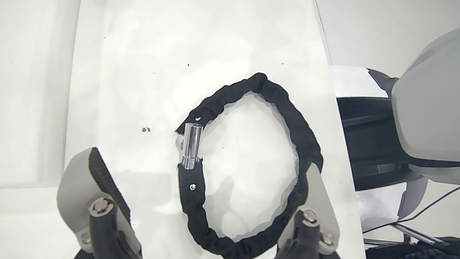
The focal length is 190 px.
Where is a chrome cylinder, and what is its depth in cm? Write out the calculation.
Position in the image: (192, 129)
Edges: (189, 169), (193, 123)
Size in pixels = sqrt((193 - 189)^2 + (169 - 123)^2) = 46 px
Physical size ≈ 4.9 cm
Distance = focal length * physical size / size in pixels = 190 * 4.9 / 46 = 20.2 cm
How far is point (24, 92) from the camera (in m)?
0.173
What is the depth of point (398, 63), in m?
1.251
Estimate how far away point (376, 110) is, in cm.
61.6
